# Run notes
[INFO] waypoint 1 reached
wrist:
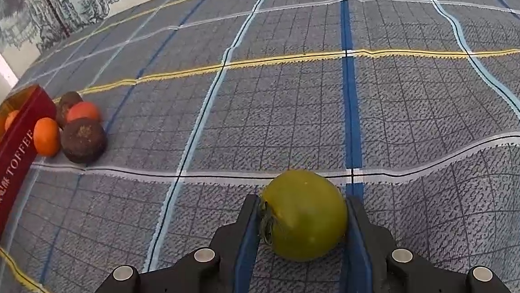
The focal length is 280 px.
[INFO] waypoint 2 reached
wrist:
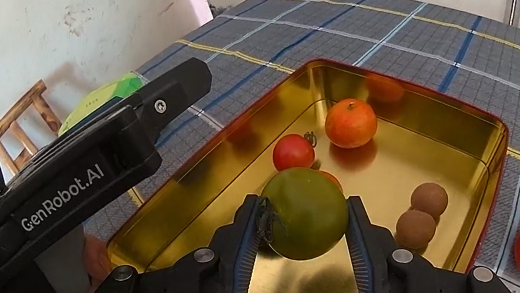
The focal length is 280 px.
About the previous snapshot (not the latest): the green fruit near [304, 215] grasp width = 32 mm
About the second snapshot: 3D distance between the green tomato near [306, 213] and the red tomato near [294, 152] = 100 mm
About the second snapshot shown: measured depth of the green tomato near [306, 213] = 100 mm
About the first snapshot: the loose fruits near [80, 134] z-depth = 171 mm
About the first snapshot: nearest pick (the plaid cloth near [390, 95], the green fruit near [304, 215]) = The green fruit
